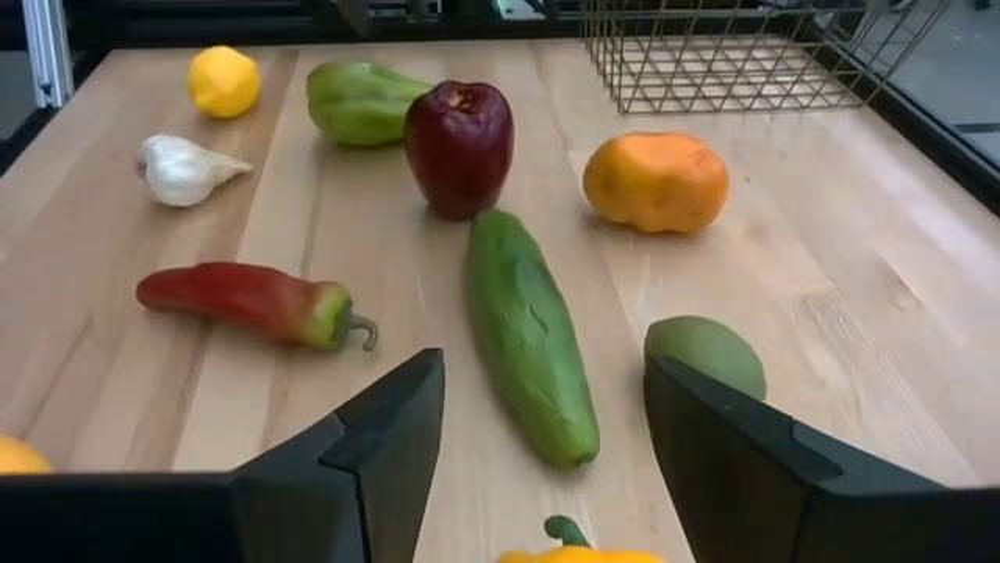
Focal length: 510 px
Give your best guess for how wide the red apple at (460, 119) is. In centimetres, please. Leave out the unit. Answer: 6.6
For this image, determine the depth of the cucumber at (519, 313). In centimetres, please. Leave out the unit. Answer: 24.7
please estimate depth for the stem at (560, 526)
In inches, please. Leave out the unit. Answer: 7.3
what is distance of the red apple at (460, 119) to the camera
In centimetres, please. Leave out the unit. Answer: 29.5
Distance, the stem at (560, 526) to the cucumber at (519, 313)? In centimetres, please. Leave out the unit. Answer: 9.8
